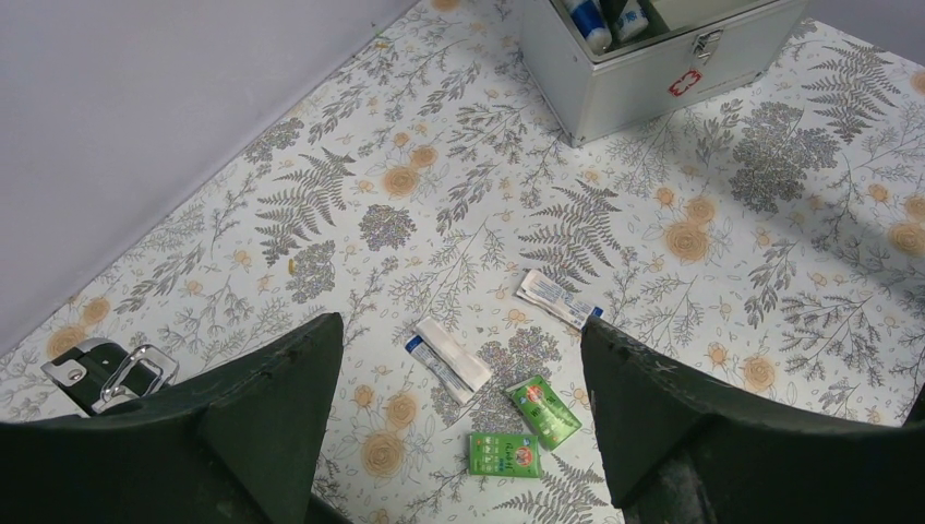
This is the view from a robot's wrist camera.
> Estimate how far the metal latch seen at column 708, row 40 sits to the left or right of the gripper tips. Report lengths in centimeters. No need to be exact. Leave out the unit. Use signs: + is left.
-24
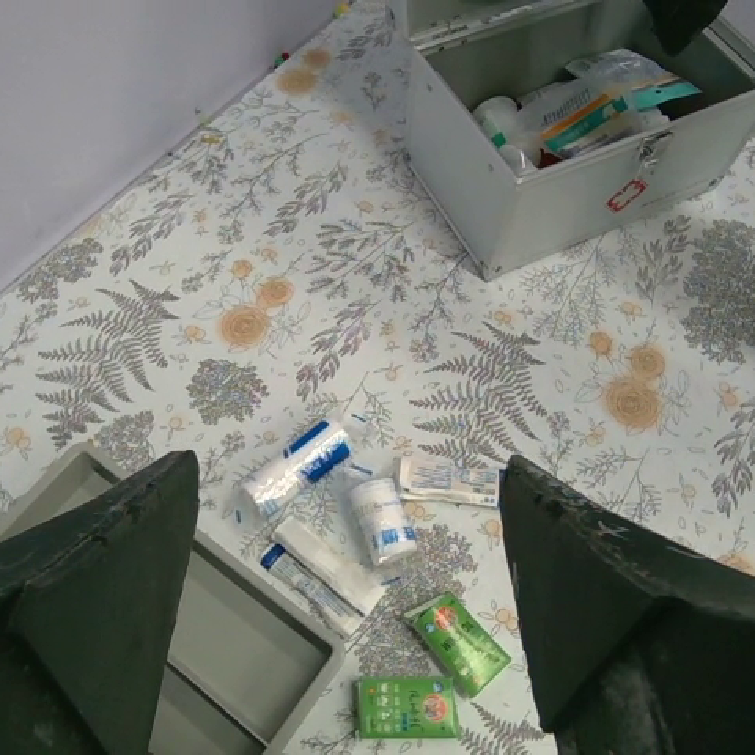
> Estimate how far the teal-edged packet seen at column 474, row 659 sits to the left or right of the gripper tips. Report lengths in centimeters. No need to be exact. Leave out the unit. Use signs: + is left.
-8
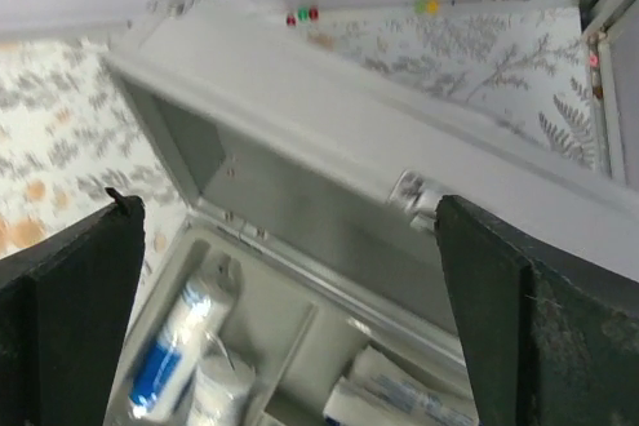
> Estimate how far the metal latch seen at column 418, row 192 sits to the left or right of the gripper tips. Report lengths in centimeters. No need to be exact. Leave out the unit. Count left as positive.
-4
